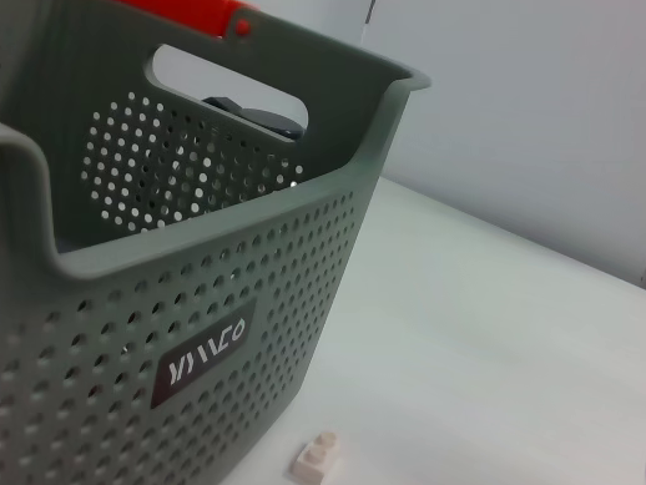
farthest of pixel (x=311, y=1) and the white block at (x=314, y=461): Pixel (x=311, y=1).
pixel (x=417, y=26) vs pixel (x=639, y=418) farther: Pixel (x=417, y=26).
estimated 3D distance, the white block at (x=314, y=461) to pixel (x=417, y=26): 605mm.
